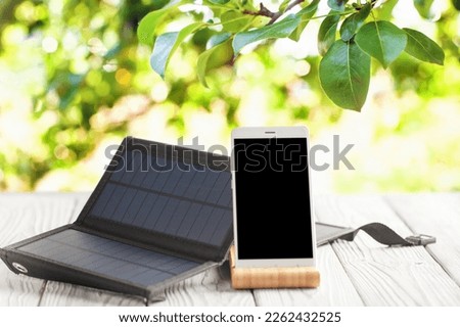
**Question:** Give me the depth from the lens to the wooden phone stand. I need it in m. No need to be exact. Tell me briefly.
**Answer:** Roughly 1.3 m from the viewpoint.

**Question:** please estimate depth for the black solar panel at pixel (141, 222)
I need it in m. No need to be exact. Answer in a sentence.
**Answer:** Its depth is about 1.4 m.

